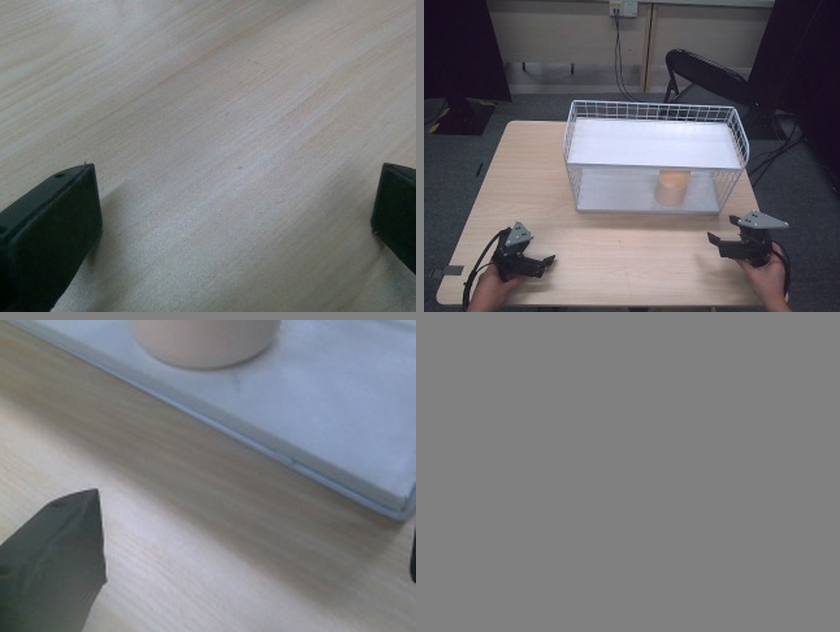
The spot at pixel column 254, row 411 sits 0.195 meters from the camera.
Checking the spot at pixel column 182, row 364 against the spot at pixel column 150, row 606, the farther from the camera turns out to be the spot at pixel column 182, row 364.
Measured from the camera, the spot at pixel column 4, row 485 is 0.190 meters away.
